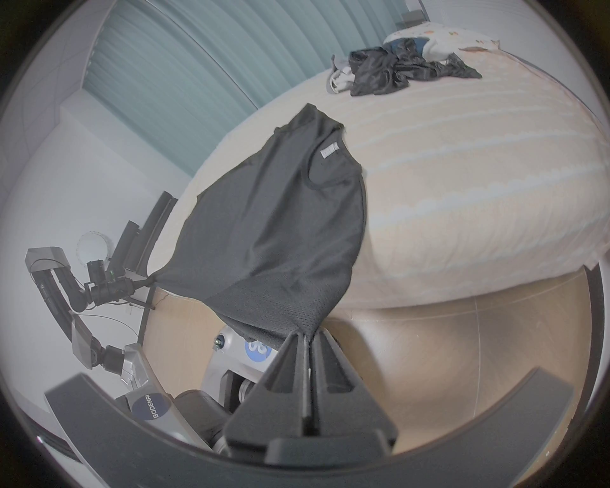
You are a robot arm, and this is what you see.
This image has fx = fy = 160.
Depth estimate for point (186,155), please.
approx. 1.824 m

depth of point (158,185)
approx. 1.771 m

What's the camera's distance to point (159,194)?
approx. 1.788 m

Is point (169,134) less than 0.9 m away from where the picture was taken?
no

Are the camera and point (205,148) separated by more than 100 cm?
yes

